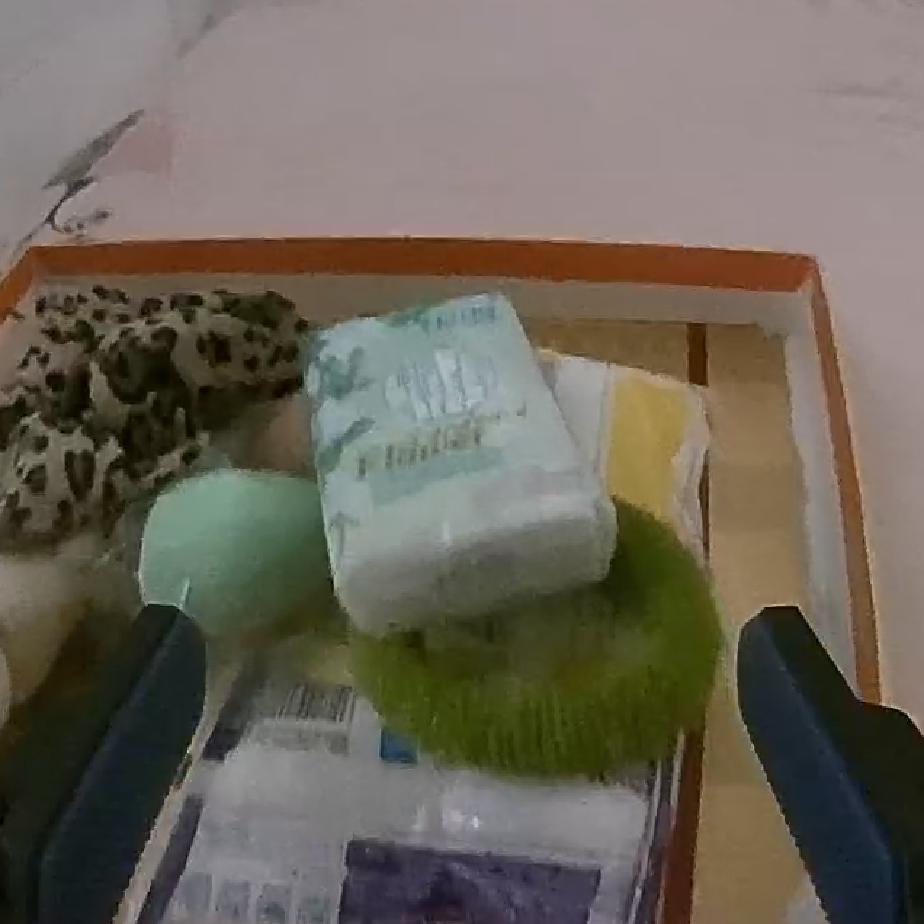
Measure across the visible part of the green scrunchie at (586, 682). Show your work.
True size ≈ 6.6 cm
Edges: (413, 742), (711, 595)
Size in the image = √((711 − 413)² + (742 − 595)²) = 332 px
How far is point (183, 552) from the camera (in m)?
0.20
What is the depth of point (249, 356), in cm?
23.4
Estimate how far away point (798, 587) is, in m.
0.22
